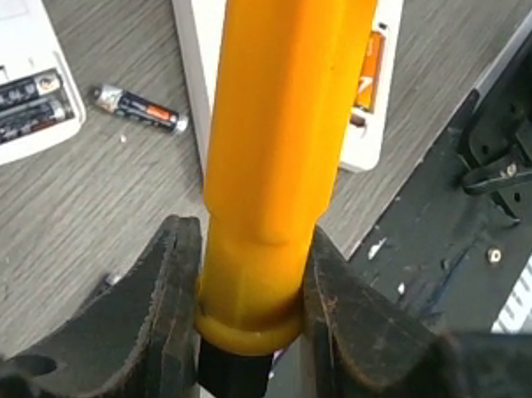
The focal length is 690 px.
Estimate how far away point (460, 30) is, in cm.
43.3
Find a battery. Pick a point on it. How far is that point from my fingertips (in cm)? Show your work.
Where the fingertips would meet: pixel (246, 235), depth ≈ 14.9 cm
Battery: pixel (113, 99), depth ≈ 29.2 cm
Forward = object depth − fingertip depth = 29.2 − 14.9 = 14.3 cm
Right of the fingertips ≈ -5.9 cm
Down from the fingertips ≈ -4.0 cm
Straight-line distance = √(forward² + right² + down²) = √(14.3² + (-5.9)² + (-4.0)²) = 16.0 cm
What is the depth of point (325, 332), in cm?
8.5
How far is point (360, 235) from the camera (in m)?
0.369
